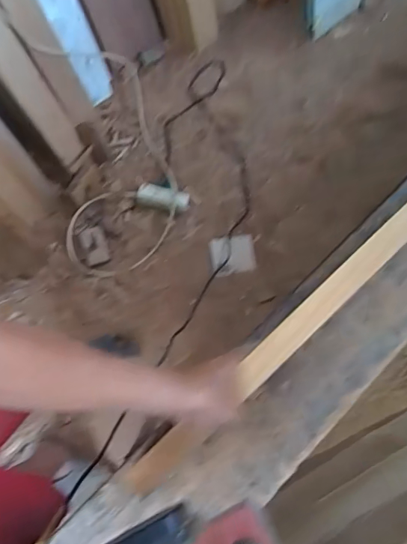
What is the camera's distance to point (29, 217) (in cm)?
133.1

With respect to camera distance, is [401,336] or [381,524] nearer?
[401,336]

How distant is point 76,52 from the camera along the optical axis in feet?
4.319

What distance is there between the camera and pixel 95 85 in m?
1.391

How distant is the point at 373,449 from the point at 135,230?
89.4 cm

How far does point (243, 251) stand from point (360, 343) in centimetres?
71.7

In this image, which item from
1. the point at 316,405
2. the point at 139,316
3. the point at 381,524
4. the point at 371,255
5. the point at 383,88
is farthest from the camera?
the point at 383,88

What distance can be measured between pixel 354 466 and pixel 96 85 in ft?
4.376

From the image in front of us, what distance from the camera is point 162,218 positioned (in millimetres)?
1366

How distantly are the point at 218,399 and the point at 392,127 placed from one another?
1.414 meters

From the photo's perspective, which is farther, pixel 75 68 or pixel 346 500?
pixel 75 68

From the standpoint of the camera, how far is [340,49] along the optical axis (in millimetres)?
1566

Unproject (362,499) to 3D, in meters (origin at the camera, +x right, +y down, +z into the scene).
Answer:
(0.317, 0.453, 0.841)

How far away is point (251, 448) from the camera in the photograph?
24.77 inches

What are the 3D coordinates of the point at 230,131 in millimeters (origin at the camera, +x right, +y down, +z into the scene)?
(91, -480, 1441)

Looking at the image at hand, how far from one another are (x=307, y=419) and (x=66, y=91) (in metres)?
1.115

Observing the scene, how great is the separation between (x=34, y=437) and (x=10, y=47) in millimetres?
1044

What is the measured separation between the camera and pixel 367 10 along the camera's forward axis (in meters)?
1.600

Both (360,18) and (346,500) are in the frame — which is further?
(360,18)

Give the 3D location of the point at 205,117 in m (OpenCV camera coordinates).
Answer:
(0.006, -0.535, 1.460)

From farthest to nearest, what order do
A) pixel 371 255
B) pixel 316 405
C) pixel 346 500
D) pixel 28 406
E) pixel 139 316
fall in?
pixel 139 316 → pixel 346 500 → pixel 316 405 → pixel 371 255 → pixel 28 406

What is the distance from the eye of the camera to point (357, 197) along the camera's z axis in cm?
138.1

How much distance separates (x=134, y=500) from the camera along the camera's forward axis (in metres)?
0.607
